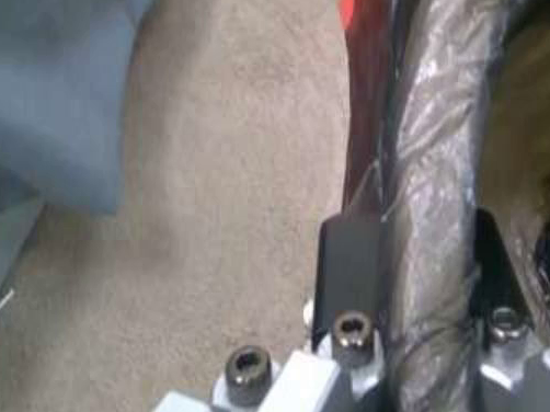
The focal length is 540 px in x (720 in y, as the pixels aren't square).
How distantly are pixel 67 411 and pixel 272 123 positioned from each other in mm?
284

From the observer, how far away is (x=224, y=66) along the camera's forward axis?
2.036 feet

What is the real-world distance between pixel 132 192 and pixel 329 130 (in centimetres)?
20.8

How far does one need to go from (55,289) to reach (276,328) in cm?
18.3

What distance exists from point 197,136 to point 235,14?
0.162 metres

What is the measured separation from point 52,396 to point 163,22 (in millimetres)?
353

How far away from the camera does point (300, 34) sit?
0.664m

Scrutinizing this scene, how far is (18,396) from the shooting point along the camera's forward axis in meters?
0.424

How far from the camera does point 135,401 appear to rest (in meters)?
0.426

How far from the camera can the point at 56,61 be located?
33.5 cm

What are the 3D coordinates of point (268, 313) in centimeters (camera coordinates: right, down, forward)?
(-0.3, 7.0, 47.0)

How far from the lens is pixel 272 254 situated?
49.9 cm

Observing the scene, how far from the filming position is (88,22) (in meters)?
0.365

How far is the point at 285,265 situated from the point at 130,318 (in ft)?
0.440

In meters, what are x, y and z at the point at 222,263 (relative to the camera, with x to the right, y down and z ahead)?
(-0.044, 0.038, 0.491)

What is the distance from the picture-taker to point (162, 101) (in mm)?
585

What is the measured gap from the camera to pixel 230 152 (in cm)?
55.6

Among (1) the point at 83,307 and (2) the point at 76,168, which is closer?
(2) the point at 76,168

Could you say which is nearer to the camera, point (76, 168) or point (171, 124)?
point (76, 168)

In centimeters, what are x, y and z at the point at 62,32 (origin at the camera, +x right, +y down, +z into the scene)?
(-12.6, -7.9, 34.1)
